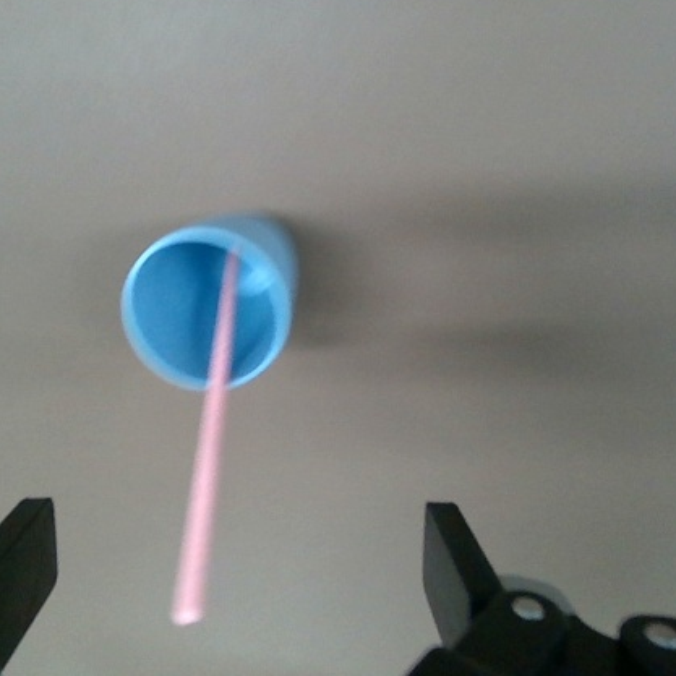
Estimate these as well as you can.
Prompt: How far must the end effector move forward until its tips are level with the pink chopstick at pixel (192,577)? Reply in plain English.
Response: To be level with the pink chopstick at pixel (192,577), the gripper must still advance 9.0 centimeters.

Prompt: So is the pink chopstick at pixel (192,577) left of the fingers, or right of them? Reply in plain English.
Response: Measured against the claw, the pink chopstick at pixel (192,577) lies left.

